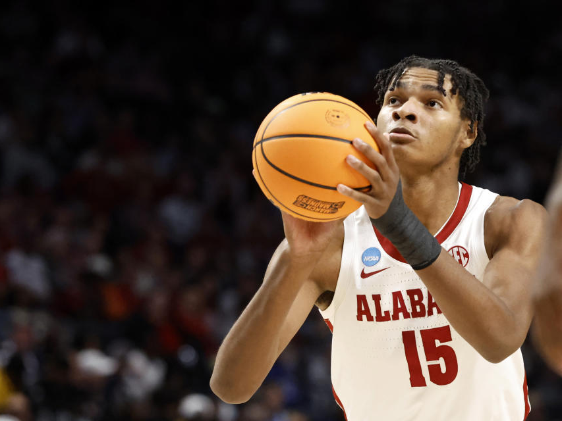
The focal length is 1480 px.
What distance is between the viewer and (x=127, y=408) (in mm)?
14981

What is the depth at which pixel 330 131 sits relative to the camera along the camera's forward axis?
5.25 m

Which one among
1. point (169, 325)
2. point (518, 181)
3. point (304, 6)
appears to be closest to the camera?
point (169, 325)

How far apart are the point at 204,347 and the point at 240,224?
147 inches

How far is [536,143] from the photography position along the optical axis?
75.2 feet

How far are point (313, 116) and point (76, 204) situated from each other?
13301 mm

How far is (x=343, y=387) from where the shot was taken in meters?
6.82

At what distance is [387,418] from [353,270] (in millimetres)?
700

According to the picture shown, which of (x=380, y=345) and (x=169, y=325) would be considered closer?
(x=380, y=345)

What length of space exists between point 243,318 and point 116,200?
43.5ft

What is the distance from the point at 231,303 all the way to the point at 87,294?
2.31 meters

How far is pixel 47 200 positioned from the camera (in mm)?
17993

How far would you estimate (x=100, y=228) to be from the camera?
58.6 feet

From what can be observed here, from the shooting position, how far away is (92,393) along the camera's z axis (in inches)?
577

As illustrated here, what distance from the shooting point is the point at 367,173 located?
4946 millimetres

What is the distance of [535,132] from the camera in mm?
23229

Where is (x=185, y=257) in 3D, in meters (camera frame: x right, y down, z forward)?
(-1.22, 0.60, 18.90)

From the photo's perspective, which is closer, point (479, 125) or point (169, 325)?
point (479, 125)

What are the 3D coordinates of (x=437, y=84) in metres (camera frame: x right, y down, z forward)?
(0.71, -0.57, 6.74)

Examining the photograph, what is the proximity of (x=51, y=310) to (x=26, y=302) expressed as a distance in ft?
0.99

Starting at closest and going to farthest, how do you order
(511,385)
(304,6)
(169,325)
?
(511,385)
(169,325)
(304,6)

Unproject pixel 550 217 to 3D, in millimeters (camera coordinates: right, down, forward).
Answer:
(645, 17, 3558)

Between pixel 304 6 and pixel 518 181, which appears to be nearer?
pixel 518 181
